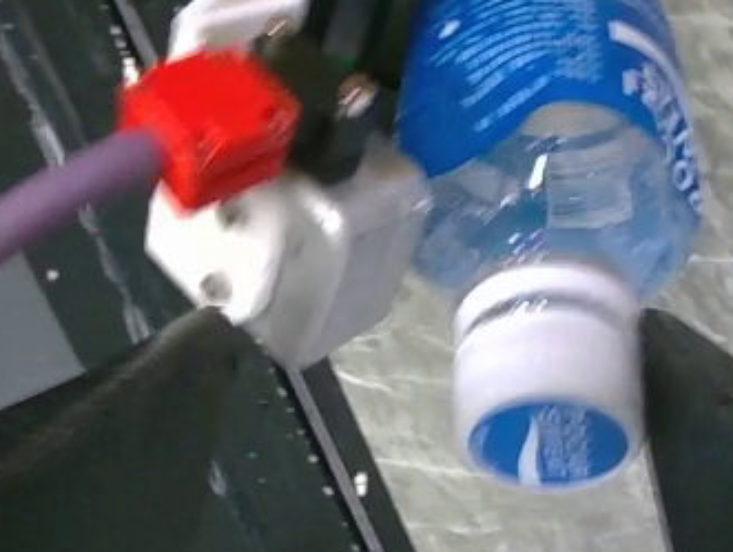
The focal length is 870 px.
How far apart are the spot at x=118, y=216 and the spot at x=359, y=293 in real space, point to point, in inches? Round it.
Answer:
Close to 14 inches.
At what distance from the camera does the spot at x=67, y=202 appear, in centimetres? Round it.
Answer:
The depth is 12 centimetres.
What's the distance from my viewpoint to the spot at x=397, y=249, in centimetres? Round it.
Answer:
Somewhere near 16 centimetres.
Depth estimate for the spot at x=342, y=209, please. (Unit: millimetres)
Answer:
143 millimetres from the camera.
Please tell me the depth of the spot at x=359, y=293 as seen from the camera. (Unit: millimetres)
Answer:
Somewhere near 160 millimetres.
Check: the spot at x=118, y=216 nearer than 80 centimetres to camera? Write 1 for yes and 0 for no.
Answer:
1
